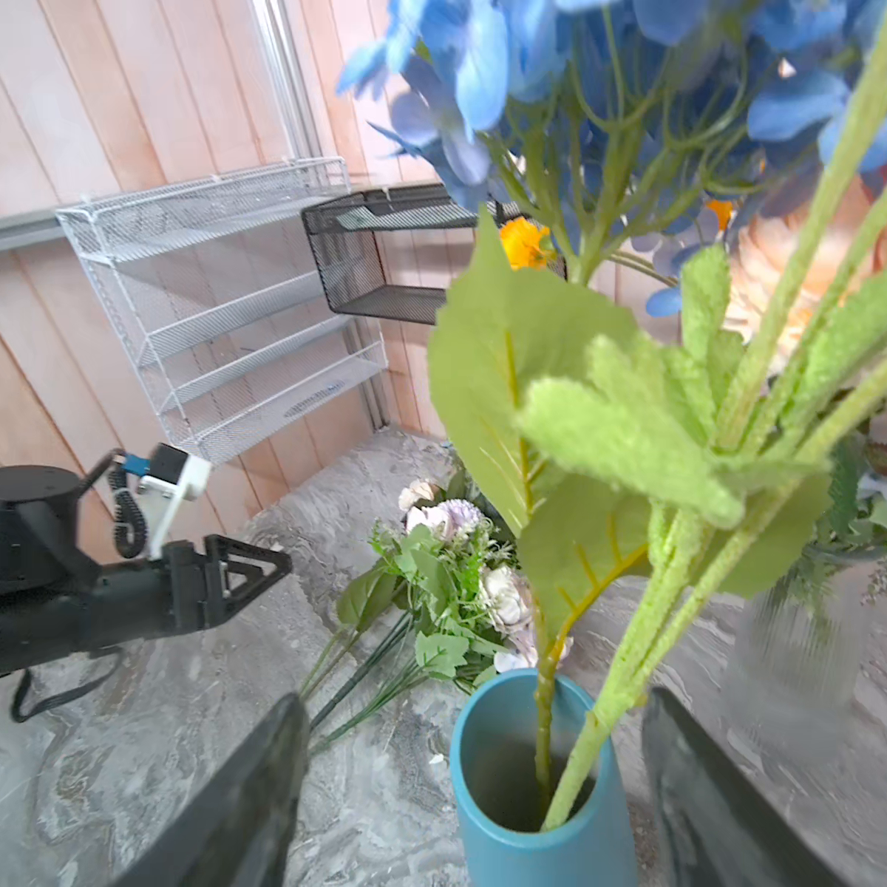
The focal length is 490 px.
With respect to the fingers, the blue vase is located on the right.
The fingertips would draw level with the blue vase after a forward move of 39 millimetres.
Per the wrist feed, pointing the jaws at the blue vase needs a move down.
